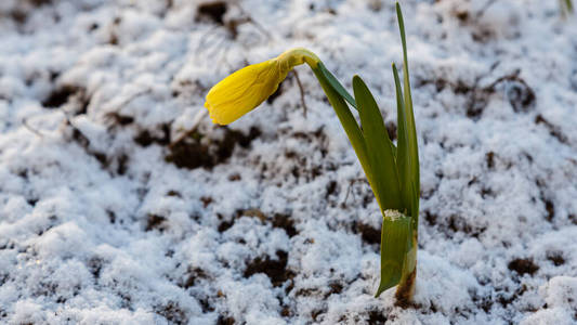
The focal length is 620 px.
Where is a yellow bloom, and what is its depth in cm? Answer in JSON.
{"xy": [252, 86], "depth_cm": 25.2}
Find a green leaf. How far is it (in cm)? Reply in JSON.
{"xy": [403, 148], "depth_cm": 26.0}
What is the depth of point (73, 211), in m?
0.34
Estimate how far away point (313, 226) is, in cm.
33.9
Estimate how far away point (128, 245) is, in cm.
33.6
